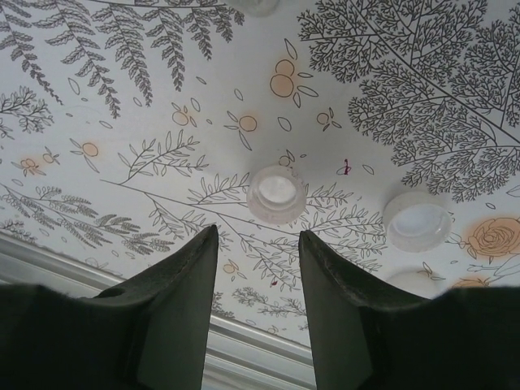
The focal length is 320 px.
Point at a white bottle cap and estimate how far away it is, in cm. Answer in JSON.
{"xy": [277, 190], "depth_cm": 17.1}
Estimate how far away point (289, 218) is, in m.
0.179
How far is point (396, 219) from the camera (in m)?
0.158
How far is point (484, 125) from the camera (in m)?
0.144
